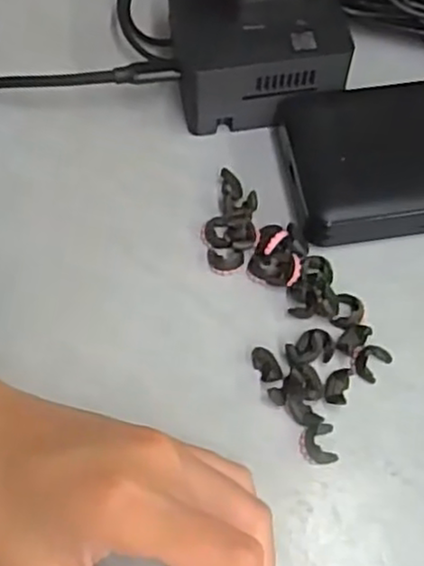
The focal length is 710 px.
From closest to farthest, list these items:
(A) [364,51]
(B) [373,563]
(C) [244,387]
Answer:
1. (B) [373,563]
2. (C) [244,387]
3. (A) [364,51]

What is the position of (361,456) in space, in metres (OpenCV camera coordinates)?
(0.059, 0.069, 0.277)

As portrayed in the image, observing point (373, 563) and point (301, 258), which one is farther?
point (301, 258)

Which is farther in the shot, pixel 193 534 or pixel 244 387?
pixel 244 387

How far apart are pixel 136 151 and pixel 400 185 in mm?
126

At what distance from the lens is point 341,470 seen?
274mm

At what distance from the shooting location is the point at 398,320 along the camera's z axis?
11.84 inches

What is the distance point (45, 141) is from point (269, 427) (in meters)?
0.173

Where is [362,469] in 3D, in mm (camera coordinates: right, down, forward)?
(59, 74, 275)

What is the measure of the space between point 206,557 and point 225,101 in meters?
0.209

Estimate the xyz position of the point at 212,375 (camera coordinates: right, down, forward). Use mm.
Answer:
(0, 39, 295)

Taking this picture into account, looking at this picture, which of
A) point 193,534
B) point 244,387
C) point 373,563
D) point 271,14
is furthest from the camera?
point 271,14

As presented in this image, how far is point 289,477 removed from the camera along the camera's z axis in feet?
0.898

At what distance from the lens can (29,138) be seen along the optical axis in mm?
345

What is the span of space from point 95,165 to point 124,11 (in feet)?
0.310

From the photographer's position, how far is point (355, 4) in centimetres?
36.2

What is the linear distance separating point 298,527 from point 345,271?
4.41 inches

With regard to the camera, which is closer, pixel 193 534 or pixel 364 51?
pixel 193 534

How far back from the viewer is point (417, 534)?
0.868ft

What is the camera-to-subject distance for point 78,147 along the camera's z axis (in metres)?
0.343

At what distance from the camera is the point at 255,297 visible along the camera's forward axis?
310 mm

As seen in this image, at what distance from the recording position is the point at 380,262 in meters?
0.315
